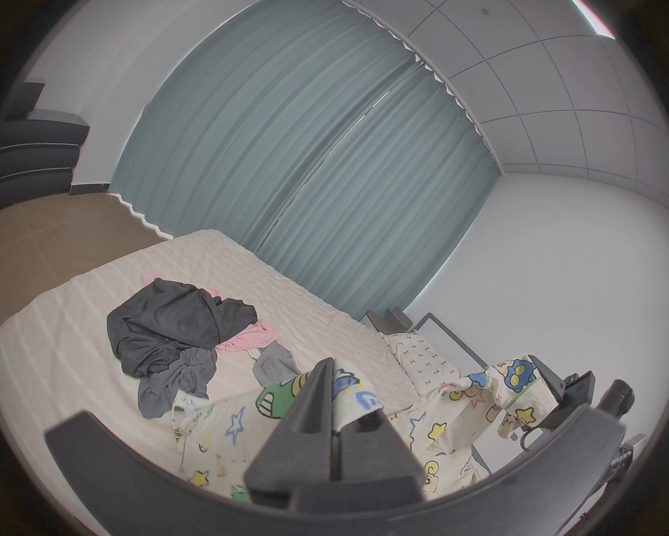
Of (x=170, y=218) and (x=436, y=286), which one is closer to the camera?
(x=170, y=218)

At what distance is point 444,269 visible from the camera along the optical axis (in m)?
1.820

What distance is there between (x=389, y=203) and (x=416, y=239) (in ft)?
1.588

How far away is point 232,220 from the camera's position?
1.305 metres

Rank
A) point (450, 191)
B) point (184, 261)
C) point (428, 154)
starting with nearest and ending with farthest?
point (184, 261), point (428, 154), point (450, 191)

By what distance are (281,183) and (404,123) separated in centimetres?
121.0

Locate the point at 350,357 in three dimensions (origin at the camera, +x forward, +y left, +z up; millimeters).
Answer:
(906, -94, -484)

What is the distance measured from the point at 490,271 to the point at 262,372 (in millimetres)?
1889

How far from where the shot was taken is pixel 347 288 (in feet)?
5.690

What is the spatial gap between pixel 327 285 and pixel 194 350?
136.3 cm

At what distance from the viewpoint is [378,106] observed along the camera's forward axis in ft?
3.908

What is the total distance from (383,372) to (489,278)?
1.266 m

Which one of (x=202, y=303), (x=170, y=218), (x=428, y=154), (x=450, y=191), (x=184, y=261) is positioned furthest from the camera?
(x=450, y=191)

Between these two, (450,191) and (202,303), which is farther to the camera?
(450,191)

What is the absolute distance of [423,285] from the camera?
192.4cm

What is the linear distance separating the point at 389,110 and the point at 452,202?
1.119 m

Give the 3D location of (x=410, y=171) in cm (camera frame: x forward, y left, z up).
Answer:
(145.0, -70.9, 87.5)

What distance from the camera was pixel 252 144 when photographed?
1140 mm

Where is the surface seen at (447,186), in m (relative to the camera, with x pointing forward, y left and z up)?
(1.566, -1.174, 0.835)

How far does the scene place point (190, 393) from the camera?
0.261 metres

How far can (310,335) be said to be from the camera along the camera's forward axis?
0.861 metres

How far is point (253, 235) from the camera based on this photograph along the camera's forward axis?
53.89 inches

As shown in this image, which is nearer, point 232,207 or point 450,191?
point 232,207
